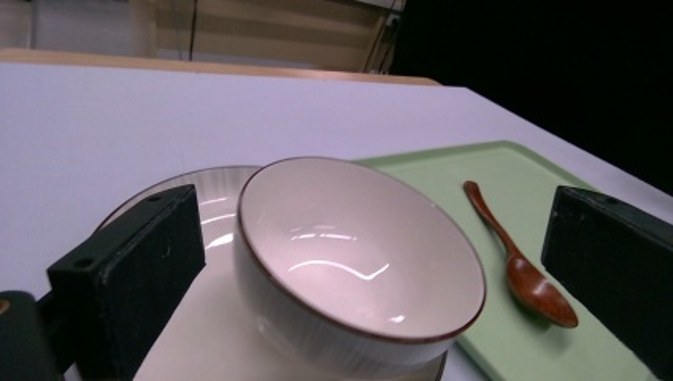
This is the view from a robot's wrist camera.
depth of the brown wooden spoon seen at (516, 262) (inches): 10.5
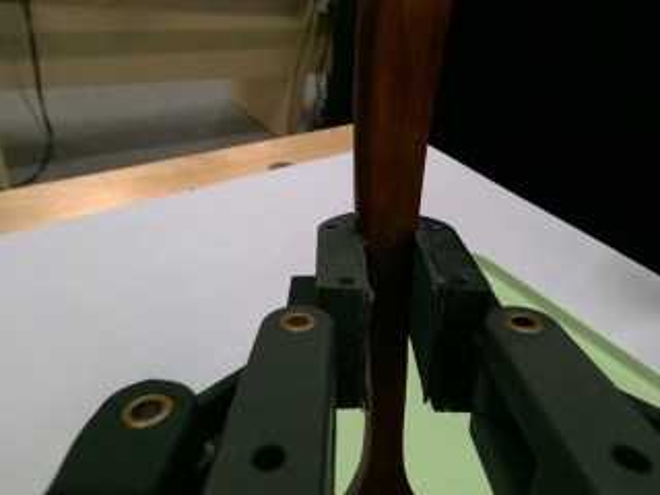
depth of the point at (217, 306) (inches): 14.6
